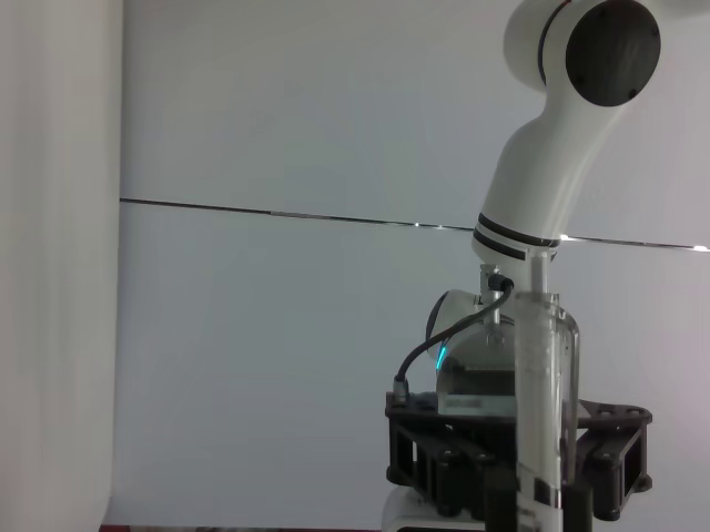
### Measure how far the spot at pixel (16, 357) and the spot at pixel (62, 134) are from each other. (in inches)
6.9

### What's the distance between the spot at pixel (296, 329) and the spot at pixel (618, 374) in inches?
16.6

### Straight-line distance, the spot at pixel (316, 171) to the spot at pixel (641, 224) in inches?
16.2

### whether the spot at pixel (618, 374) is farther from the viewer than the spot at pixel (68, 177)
yes

